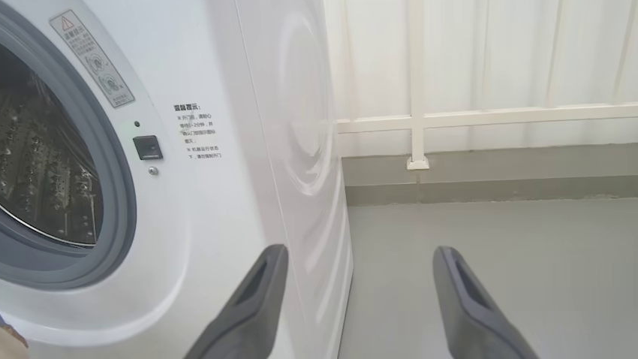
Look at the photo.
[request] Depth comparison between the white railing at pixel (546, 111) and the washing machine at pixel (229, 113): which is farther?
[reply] the white railing
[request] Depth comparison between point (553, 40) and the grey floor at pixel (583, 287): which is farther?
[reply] point (553, 40)
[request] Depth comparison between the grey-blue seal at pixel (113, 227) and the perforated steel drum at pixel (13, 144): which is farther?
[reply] the perforated steel drum
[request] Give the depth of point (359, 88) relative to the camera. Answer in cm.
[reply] 124.9cm
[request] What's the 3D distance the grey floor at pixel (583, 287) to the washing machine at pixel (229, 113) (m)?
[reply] 0.801m
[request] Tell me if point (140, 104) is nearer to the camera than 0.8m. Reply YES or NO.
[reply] YES
